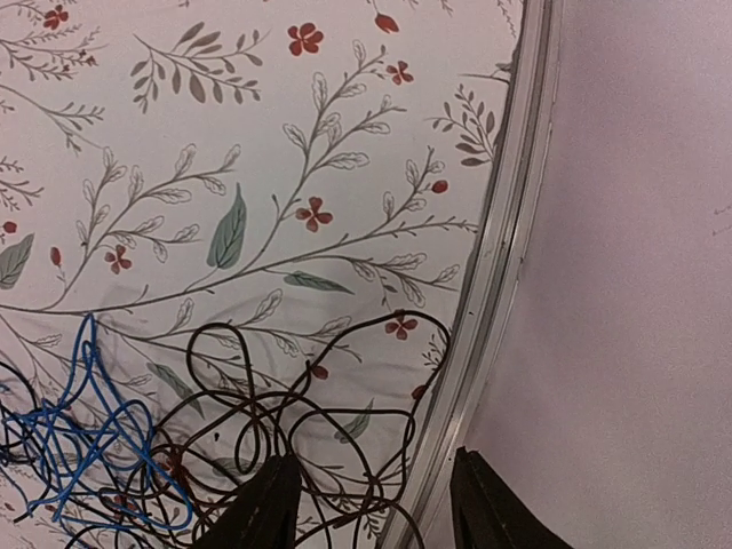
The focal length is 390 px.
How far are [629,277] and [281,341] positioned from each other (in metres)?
0.16

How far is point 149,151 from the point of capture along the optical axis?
0.14 metres

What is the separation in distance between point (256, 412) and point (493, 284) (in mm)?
130

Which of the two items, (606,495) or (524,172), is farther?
(524,172)

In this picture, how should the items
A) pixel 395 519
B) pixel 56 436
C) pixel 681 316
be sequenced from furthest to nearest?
pixel 395 519, pixel 56 436, pixel 681 316

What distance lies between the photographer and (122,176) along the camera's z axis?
0.453ft

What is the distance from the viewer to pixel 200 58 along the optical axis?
13.9cm

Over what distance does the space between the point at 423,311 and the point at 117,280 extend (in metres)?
0.14

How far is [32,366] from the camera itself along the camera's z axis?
13.5cm

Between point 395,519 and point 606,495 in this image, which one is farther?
point 395,519

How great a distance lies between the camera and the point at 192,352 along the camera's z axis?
15.4 cm

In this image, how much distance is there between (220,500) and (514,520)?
0.531 feet

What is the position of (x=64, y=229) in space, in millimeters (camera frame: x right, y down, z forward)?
(-132, -19, 134)

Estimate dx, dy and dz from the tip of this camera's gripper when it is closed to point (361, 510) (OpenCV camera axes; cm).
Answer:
(-0.4, 7.7, 9.0)

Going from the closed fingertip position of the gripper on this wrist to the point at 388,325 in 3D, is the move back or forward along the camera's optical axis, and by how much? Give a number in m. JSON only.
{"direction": "forward", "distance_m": 0.080}

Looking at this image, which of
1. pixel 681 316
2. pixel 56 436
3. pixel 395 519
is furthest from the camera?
pixel 395 519

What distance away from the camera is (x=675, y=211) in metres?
0.13

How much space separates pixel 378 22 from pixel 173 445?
22.0cm

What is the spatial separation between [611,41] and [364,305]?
20.8 cm

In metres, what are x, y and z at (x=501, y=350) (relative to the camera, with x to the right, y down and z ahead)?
(0.075, 0.044, 0.206)

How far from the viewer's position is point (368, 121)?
0.526 feet

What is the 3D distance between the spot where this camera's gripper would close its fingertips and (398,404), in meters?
0.09

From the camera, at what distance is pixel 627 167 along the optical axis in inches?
6.27

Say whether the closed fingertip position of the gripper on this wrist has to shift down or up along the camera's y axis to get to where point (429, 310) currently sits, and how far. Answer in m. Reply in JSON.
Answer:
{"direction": "up", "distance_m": 0.035}

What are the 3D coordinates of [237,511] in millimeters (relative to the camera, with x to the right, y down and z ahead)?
(-26, 48, 65)

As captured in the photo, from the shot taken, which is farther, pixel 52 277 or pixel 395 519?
pixel 395 519

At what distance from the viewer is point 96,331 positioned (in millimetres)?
142
